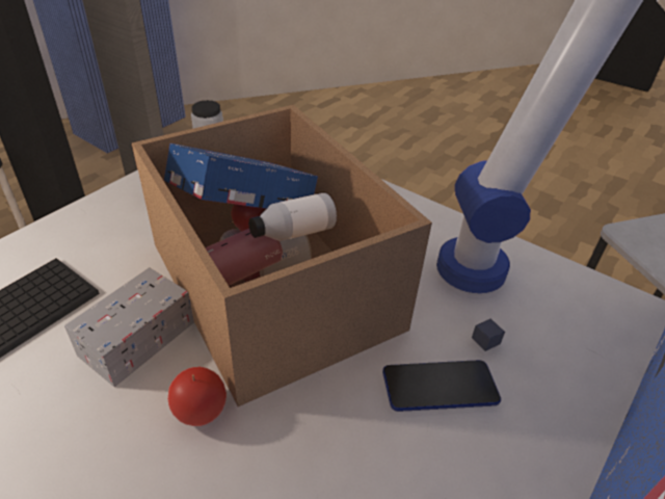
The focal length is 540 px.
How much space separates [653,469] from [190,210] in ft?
2.591

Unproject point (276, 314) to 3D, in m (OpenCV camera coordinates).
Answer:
(-0.070, 0.082, 0.672)

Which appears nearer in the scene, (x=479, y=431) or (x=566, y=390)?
(x=479, y=431)

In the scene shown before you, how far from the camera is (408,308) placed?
83.1 centimetres

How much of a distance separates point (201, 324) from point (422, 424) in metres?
0.353

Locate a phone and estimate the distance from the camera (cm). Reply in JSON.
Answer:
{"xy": [440, 386], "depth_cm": 78.6}

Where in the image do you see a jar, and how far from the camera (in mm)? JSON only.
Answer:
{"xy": [244, 255], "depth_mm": 800}

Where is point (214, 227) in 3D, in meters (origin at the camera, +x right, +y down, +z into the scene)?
(-0.232, -0.044, 1.039)

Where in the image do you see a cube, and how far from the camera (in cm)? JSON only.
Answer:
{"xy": [487, 335], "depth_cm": 83.3}

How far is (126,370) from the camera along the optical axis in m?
0.767

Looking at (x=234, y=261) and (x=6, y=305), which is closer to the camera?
(x=234, y=261)

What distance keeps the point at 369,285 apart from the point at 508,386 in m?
0.262

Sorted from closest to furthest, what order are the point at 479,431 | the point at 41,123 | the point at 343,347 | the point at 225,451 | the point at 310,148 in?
1. the point at 225,451
2. the point at 479,431
3. the point at 343,347
4. the point at 310,148
5. the point at 41,123

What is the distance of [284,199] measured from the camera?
2.791 feet

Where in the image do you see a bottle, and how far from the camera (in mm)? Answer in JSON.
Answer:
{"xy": [295, 217], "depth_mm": 782}

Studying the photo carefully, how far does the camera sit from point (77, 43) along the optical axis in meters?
2.417

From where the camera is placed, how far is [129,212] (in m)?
1.076

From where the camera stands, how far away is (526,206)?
83.6 cm

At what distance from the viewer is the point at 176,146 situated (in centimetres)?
85.7

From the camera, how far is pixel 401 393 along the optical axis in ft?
2.534

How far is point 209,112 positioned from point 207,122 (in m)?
0.022
